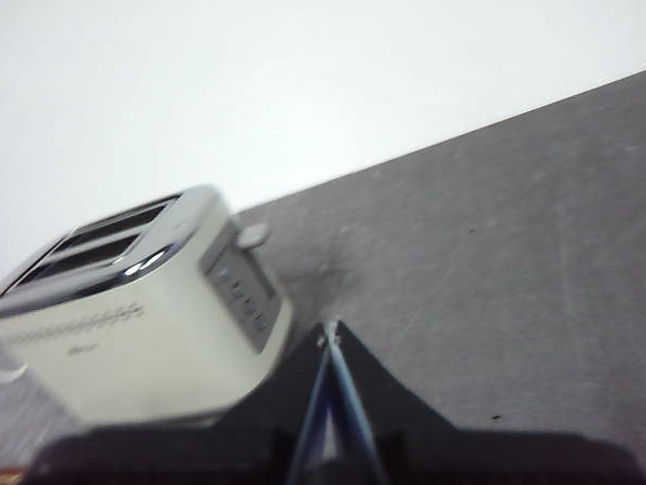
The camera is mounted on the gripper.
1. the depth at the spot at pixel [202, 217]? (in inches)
16.3 inches.
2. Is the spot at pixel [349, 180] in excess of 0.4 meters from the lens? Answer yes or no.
Yes.
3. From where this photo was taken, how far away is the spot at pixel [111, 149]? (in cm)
87.3 centimeters.
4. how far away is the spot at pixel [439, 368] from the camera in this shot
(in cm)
39.9 centimeters.
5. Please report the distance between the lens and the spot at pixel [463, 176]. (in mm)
646 millimeters.
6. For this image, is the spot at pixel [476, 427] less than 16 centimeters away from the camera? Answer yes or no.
No.
